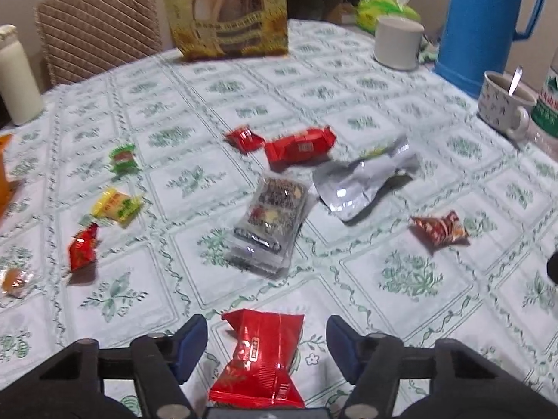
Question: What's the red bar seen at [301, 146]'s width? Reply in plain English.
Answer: That'd be about 2.6 cm.

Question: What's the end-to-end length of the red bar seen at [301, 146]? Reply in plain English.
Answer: 6.6 cm.

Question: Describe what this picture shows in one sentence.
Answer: A dark gripper reaches toward a red packet on a table with a white-and-green patterned cloth, where small wrapped items, other packets, cups and a blue jug are spread about.

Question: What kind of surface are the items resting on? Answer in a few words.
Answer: A table with a patterned tablecloth

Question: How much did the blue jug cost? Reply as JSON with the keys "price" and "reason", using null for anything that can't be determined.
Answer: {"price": null, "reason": "The photo does not show what the jug cost."}

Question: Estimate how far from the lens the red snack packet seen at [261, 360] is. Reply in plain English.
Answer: About 15.7 cm from the camera.

